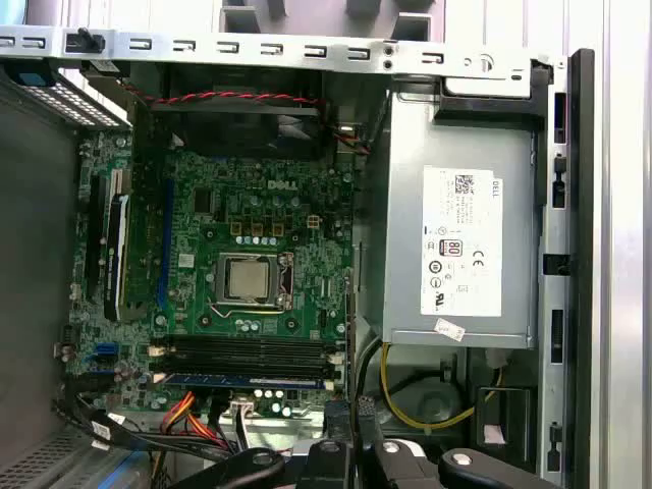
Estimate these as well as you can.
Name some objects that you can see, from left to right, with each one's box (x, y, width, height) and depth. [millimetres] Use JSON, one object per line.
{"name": "black cable bundle", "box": [53, 378, 178, 83], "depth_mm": 294}
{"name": "green computer motherboard", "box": [61, 132, 294, 284], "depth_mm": 353}
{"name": "black cable bundle", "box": [208, 395, 29, 58], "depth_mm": 329}
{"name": "yellow cable", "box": [380, 343, 122, 87], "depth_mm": 318}

